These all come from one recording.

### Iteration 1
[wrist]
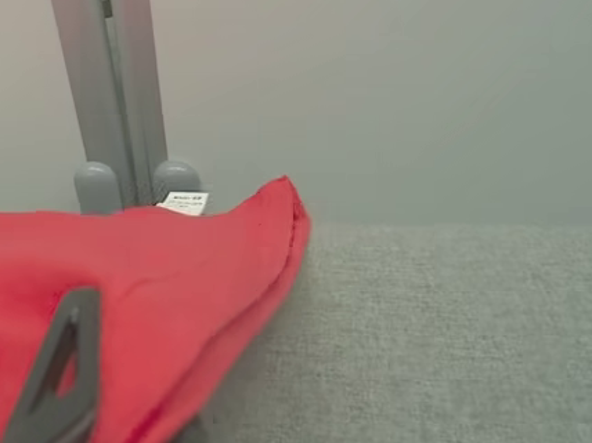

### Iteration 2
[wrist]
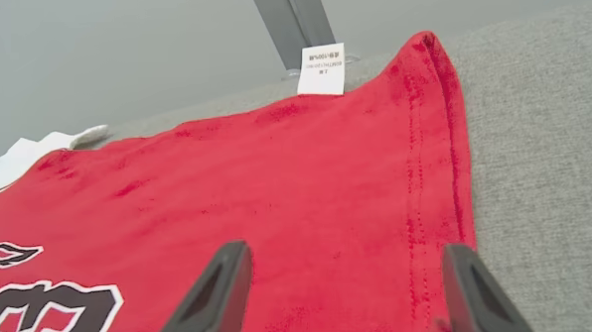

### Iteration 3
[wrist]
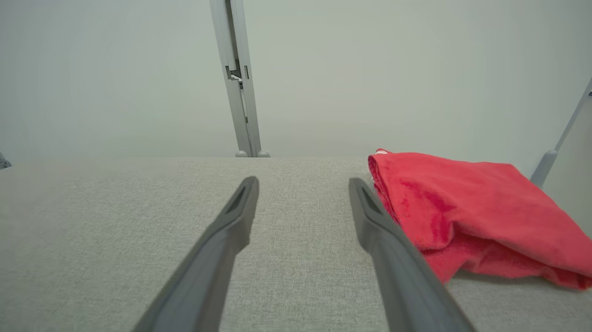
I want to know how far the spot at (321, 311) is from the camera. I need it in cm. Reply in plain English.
The scene depth at the spot at (321, 311) is 19 centimetres.

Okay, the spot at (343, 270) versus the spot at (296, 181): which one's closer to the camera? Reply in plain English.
When the spot at (343, 270) and the spot at (296, 181) are compared by distance to the camera, the closer is the spot at (343, 270).

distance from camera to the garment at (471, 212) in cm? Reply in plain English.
The image puts the garment at (471, 212) at a depth of 19 centimetres.

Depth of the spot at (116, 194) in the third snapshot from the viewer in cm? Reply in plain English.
The scene depth at the spot at (116, 194) in the third snapshot is 34 centimetres.

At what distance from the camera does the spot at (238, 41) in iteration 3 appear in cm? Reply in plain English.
The spot at (238, 41) in iteration 3 is at a depth of 61 centimetres.

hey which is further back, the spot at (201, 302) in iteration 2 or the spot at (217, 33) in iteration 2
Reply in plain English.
Seen from the camera, of the spot at (201, 302) in iteration 2 and the spot at (217, 33) in iteration 2 the further one is the spot at (217, 33) in iteration 2.

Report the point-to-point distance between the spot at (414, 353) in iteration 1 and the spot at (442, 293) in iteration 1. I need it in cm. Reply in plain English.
The segment joining the spot at (414, 353) in iteration 1 and the spot at (442, 293) in iteration 1 has a length of 4 centimetres.

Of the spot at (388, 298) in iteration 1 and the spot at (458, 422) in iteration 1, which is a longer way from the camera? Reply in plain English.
Comparing the spot at (458, 422) in iteration 1 and the spot at (388, 298) in iteration 1, the more distant object is the spot at (388, 298) in iteration 1.

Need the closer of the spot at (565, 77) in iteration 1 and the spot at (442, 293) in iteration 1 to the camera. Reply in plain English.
Looking at the spot at (565, 77) in iteration 1 and the spot at (442, 293) in iteration 1, the camera sits closer to the spot at (442, 293) in iteration 1.

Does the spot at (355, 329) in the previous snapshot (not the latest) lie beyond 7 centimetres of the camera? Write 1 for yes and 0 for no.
1

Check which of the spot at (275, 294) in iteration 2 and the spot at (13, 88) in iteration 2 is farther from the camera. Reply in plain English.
Between the spot at (275, 294) in iteration 2 and the spot at (13, 88) in iteration 2, the object deeper in the scene is the spot at (13, 88) in iteration 2.

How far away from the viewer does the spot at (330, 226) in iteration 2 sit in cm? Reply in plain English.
The camera sees the spot at (330, 226) in iteration 2 at a depth of 19 centimetres.

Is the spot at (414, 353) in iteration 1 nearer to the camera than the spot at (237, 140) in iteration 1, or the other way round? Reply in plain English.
Comparing the spot at (237, 140) in iteration 1 with the spot at (414, 353) in iteration 1, the nearer to the camera is the spot at (414, 353) in iteration 1.

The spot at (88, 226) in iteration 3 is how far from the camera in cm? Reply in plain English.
The estimated depth of the spot at (88, 226) in iteration 3 from the camera is 28 centimetres.

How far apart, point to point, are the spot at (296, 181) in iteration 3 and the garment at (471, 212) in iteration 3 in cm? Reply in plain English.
The spot at (296, 181) in iteration 3 and the garment at (471, 212) in iteration 3 sit about 22 centimetres from each other.

